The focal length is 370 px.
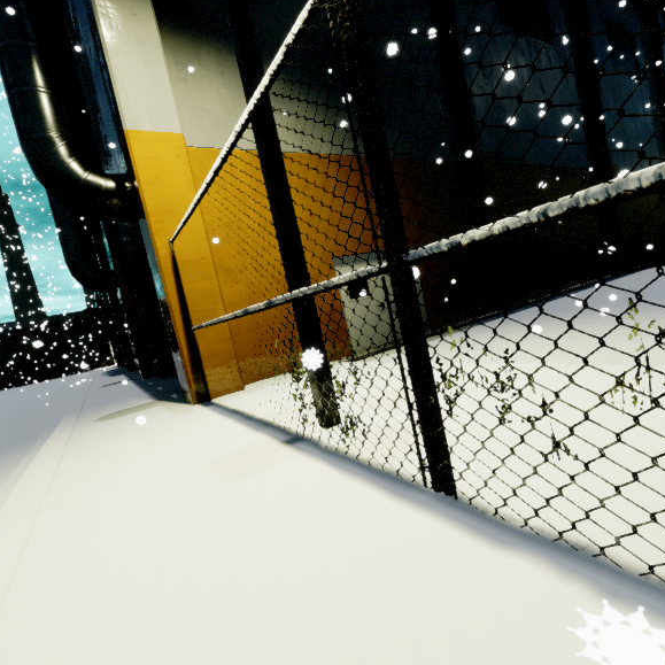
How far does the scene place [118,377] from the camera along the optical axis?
65.9 feet

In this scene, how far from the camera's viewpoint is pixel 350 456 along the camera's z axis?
116 inches

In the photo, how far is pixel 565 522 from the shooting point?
1.67 meters

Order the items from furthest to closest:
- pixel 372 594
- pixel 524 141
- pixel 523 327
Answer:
pixel 524 141 > pixel 523 327 > pixel 372 594

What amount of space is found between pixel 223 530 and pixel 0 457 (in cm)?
772

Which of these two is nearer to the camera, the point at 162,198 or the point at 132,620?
the point at 132,620

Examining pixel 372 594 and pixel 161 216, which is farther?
pixel 161 216

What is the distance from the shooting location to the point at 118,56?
21.2ft

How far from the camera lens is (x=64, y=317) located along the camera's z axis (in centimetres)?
7044

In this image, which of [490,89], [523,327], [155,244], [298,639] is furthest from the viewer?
[490,89]

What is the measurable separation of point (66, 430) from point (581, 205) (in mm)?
8498

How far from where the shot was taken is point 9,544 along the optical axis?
2.66 metres

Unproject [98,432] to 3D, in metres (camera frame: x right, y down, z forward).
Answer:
(-3.90, 1.67, 6.18)

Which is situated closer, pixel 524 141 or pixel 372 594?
pixel 372 594

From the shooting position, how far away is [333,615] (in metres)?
1.45

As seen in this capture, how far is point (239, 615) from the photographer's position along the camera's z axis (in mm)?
1566

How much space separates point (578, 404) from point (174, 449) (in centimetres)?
408

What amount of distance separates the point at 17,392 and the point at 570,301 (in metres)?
44.9

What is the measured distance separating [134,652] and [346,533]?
1.02 m

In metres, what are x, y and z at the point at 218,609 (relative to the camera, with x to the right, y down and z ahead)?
(-0.50, 1.22, 1.62)

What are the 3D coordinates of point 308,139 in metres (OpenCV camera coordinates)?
(-0.58, -4.67, 8.96)

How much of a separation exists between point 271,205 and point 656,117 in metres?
29.6

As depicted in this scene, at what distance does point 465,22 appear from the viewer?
1171cm
